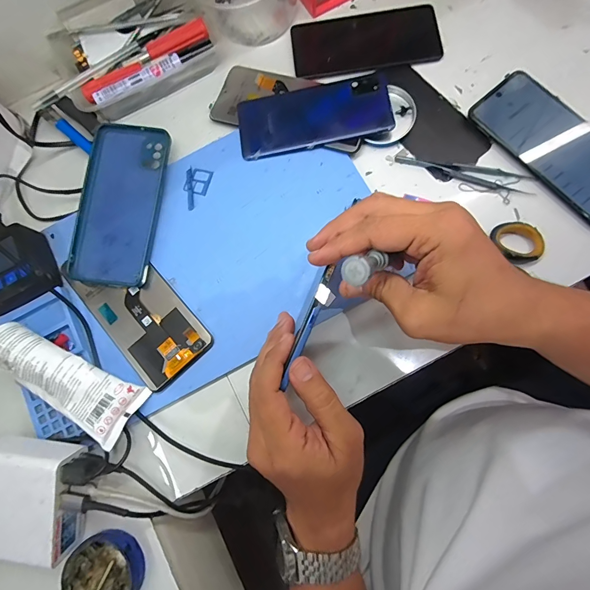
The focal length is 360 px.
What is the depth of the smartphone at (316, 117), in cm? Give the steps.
Opposite edges: (239, 132), (390, 100)
True size parallel to the image plane ≈ 15.9 cm
Apparent size = √((390 - 239)² + (132 - 100)²) = 154 px
Depth = focal length · true size / apparent size = 360 · 15.9 / 154 = 37.2 cm
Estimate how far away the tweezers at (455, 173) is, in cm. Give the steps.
Opposite edges: (394, 156), (533, 180)
True size parallel to the image plane ≈ 14.0 cm
Apparent size = √((533 - 394)² + (180 - 156)²) = 141 px
Depth = focal length · true size / apparent size = 360 · 14.0 / 141 = 35.7 cm
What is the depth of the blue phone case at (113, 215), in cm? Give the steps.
Opposite edges: (136, 126), (103, 285)
True size parallel to the image plane ≈ 16.1 cm
Apparent size = √((136 - 103)² + (285 - 126)²) = 162 px
Depth = focal length · true size / apparent size = 360 · 16.1 / 162 = 35.8 cm
